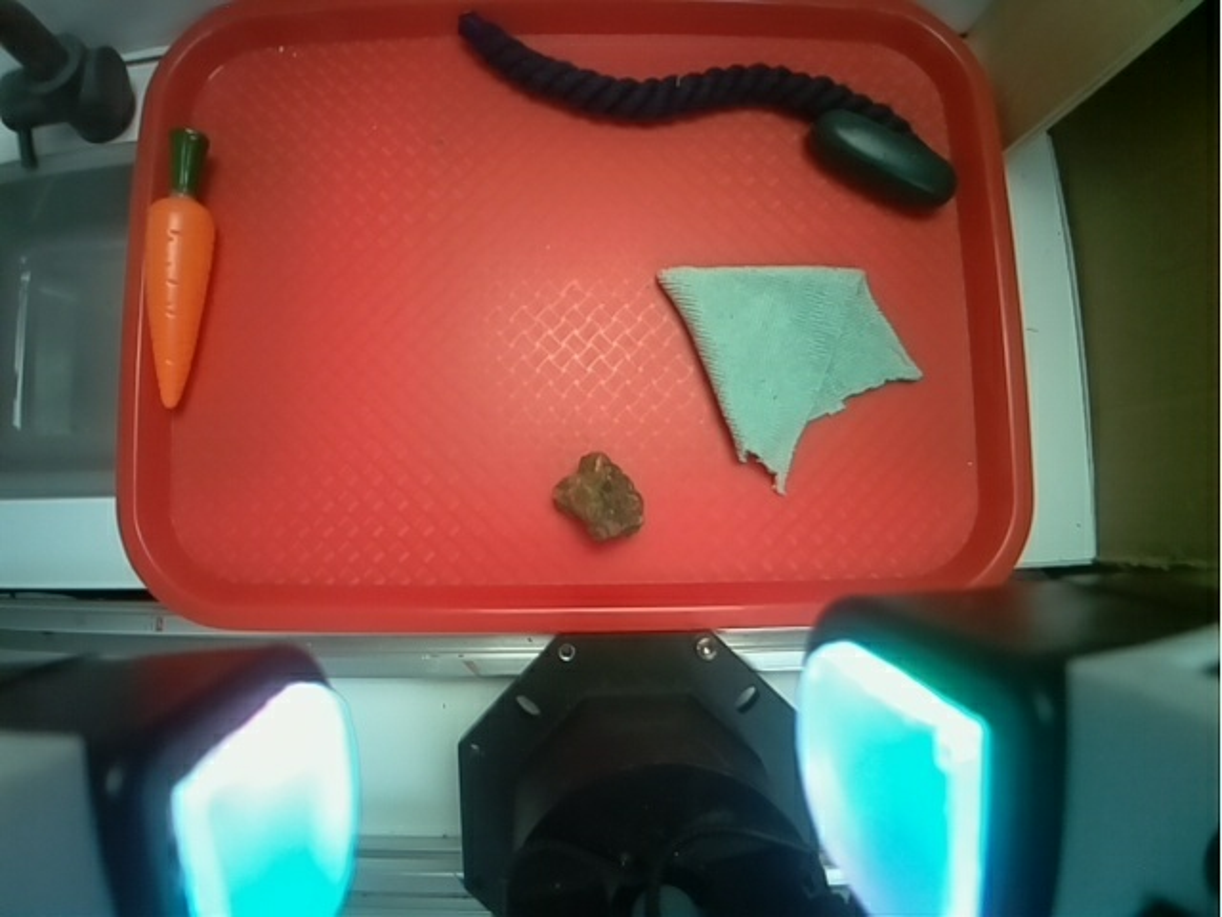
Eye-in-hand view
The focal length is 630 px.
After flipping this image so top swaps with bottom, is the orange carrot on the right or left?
Left

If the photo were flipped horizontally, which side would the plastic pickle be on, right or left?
Left

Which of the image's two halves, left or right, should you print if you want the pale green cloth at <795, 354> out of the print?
Left

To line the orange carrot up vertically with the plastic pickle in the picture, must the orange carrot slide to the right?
Yes

